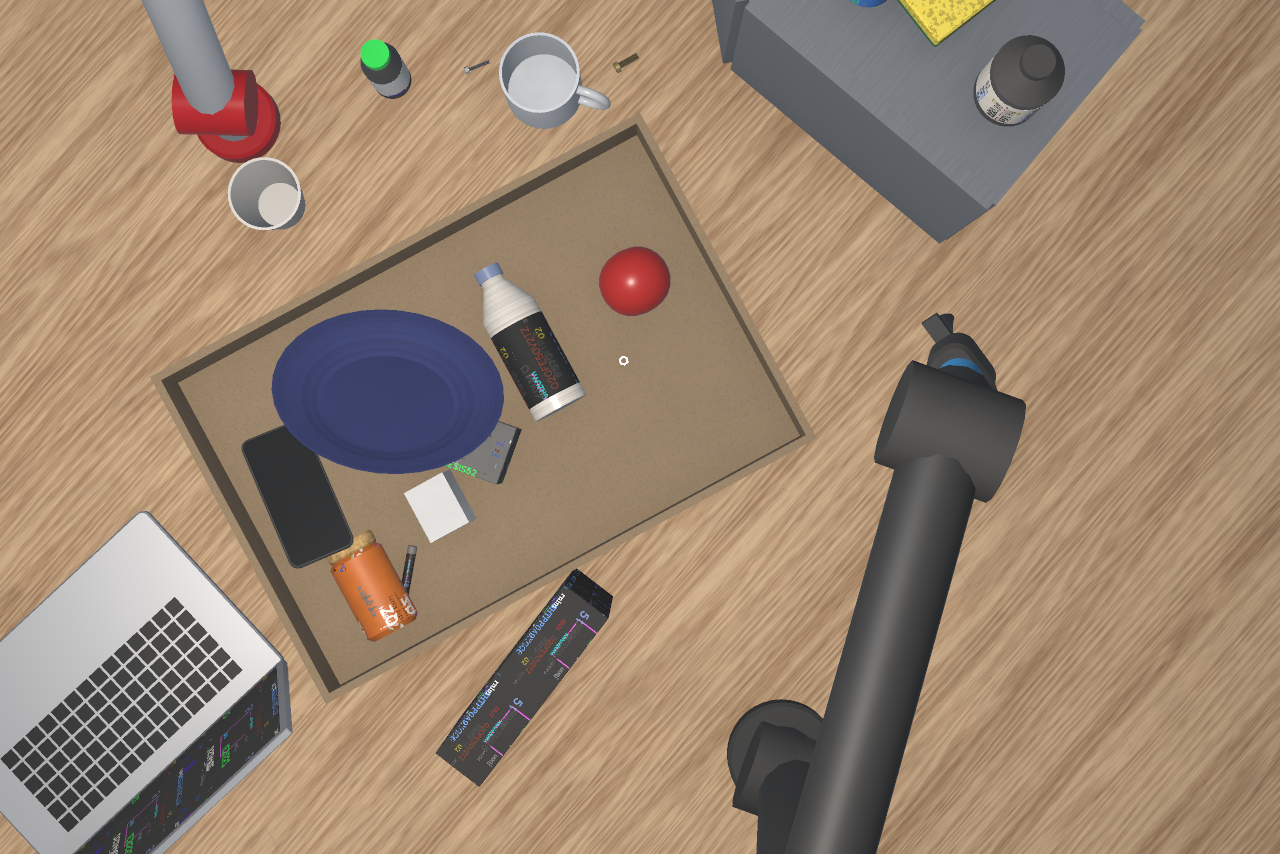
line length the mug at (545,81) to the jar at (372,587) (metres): 0.59
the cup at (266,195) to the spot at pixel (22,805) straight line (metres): 0.73
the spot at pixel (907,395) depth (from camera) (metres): 1.51
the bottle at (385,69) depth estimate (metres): 1.94
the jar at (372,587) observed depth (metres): 1.97
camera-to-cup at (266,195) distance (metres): 2.05
